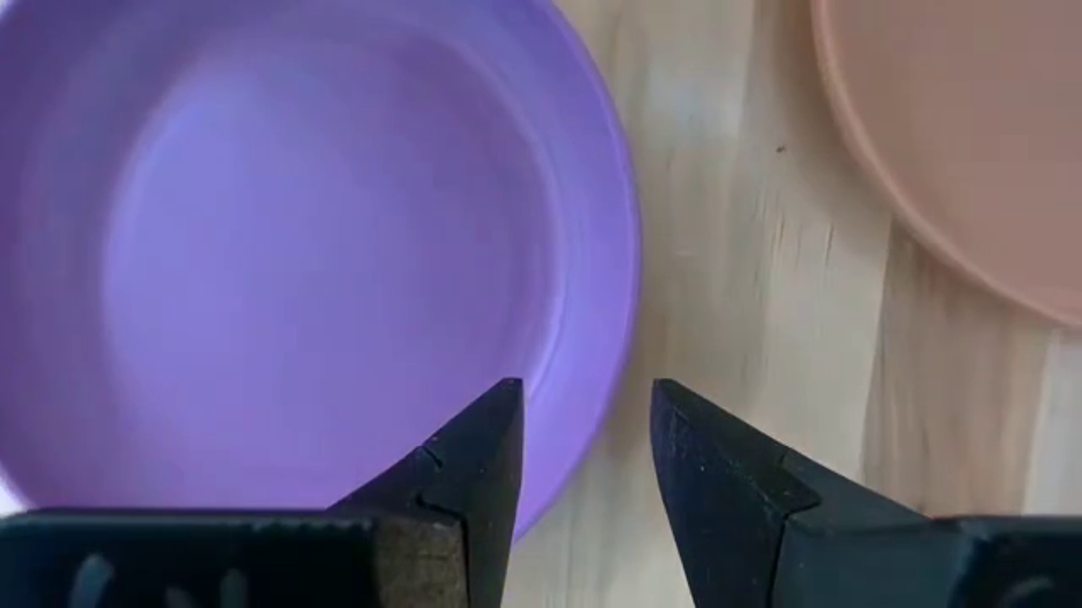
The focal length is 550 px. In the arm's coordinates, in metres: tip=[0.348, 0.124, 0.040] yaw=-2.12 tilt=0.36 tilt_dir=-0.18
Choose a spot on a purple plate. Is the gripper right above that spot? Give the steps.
Purple plate: at (322, 213)
Going straight down, the gripper lands at: (600, 382)
Gap right in the image ≈ -0.083 m
Gap up in the image ≈ 0.047 m
Image right, in the arm's axes = (cos(yaw), sin(yaw)) = (cos(-2.12), sin(-2.12)) = (-0.522, -0.853)
Image up, in the arm's axes = (-sin(yaw), cos(yaw)) = (0.853, -0.522)
Move = gap right * image right + gap up * image up = -0.083 * (-0.522, -0.853) + 0.047 * (0.853, -0.522) = (0.083, 0.046) m
Goal = tip + move = (0.348, 0.124) + (0.083, 0.046) = (0.431, 0.170) m
Distance to move = sqrt(0.083^2 + 0.046^2) = 0.095 m
Lined up (within 0.02 m)? 0.095 >= 0.02, so no
